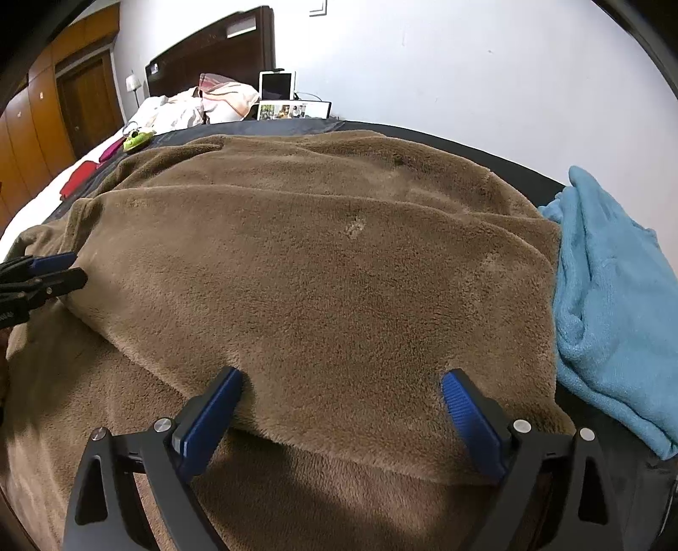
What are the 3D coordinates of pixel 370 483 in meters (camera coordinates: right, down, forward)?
(0.010, 0.075, 0.086)

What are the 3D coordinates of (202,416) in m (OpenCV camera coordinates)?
(-0.048, 0.040, 0.072)

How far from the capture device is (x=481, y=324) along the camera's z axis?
120mm

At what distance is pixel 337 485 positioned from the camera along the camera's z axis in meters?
0.085

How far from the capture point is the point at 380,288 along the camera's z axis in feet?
0.446

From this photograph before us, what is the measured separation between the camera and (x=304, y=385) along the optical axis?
10.6 centimetres

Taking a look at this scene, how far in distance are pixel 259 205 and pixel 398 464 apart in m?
0.180

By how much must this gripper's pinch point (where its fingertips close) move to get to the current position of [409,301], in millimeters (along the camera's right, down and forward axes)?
(32, -35, 2)

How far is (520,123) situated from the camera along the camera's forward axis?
52.4 centimetres

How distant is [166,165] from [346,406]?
0.327 meters

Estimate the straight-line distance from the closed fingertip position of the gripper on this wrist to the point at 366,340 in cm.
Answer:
2.2

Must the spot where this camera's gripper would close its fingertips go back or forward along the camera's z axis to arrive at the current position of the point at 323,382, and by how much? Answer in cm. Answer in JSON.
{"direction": "back", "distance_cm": 2.2}

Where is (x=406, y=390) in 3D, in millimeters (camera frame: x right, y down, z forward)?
(27, 40, 105)

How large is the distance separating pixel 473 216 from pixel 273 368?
0.524ft

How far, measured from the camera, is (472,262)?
0.468 ft

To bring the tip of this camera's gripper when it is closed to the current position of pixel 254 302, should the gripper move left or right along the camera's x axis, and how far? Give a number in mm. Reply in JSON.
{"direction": "left", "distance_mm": 47}

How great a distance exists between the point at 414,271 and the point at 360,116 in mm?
961

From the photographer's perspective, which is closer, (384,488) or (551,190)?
(384,488)

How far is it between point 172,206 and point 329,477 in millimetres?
224

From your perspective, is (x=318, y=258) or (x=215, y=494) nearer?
(x=215, y=494)

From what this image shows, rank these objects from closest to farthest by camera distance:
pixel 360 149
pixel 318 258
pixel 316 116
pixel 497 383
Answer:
pixel 497 383, pixel 318 258, pixel 360 149, pixel 316 116

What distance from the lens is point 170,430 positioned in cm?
6.2

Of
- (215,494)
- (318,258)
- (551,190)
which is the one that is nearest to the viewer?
(215,494)

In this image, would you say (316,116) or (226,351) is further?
(316,116)

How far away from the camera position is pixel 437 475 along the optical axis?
8.3 cm

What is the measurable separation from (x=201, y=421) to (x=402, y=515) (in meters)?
0.085

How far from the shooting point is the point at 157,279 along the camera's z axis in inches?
5.28
